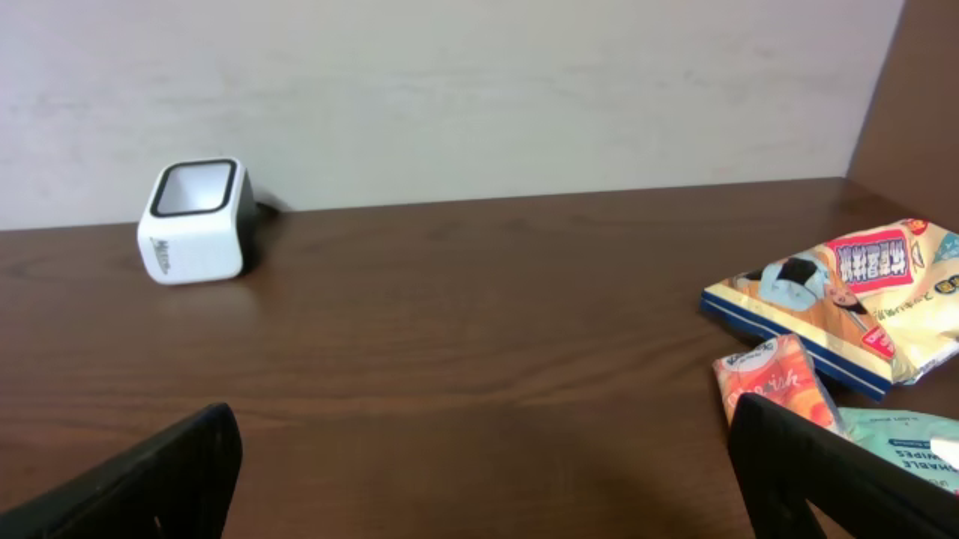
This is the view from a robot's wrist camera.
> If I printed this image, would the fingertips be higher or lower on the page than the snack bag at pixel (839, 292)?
lower
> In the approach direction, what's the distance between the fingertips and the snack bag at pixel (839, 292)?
215 millimetres
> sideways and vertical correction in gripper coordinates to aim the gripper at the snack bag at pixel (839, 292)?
241 millimetres right and 77 millimetres down
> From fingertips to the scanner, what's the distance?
428 millimetres
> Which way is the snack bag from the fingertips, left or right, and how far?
241 millimetres right
